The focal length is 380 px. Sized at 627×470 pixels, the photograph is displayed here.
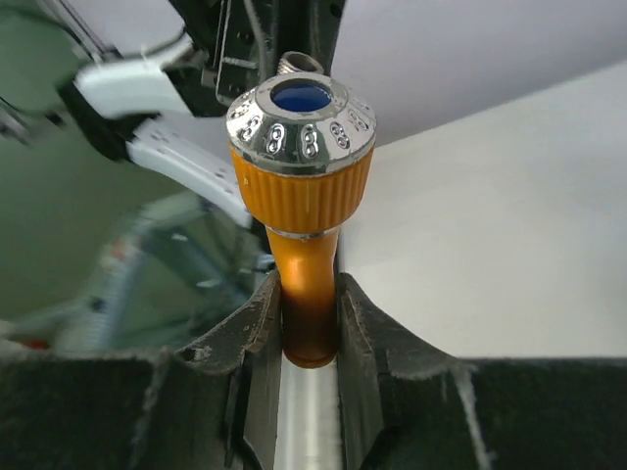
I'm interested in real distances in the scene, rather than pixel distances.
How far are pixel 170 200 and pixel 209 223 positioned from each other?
0.126 metres

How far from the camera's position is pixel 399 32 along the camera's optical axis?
0.679 m

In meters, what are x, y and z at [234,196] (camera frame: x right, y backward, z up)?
(-0.112, -0.522, 0.052)

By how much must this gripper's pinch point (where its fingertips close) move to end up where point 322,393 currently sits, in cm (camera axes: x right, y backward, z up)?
(0.9, -32.7, -18.1)

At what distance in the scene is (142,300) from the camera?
2.974 feet

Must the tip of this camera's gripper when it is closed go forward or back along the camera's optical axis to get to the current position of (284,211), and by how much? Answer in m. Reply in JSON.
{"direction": "back", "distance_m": 0.056}

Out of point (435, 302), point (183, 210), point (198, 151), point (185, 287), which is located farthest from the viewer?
point (185, 287)

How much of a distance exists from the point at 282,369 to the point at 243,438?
482 millimetres

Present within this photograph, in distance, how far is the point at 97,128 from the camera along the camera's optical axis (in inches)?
19.58

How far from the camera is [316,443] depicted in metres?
0.440

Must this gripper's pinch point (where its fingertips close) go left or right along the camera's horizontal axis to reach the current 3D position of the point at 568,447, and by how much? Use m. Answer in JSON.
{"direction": "right", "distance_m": 0.022}

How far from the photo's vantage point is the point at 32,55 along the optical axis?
0.683 m

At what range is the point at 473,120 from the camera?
70.2 cm

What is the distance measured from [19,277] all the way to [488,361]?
153.7cm

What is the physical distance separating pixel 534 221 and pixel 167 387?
573 millimetres

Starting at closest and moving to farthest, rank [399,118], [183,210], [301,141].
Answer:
[301,141] → [399,118] → [183,210]

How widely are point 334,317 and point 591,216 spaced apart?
50.5cm

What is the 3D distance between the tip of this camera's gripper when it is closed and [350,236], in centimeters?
48.9

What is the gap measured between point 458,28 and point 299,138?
2.388 feet

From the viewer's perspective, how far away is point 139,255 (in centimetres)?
86.5

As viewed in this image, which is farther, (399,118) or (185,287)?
(185,287)

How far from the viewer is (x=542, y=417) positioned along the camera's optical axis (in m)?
0.031

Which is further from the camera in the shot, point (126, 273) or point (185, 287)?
point (185, 287)

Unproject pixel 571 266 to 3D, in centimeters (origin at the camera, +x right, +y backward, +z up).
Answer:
(30.8, -45.8, -3.9)

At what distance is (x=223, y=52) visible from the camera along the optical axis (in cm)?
22.3

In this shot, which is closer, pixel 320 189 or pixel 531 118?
pixel 320 189

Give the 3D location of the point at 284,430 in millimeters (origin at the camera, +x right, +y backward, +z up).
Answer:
(-39, -464, -239)
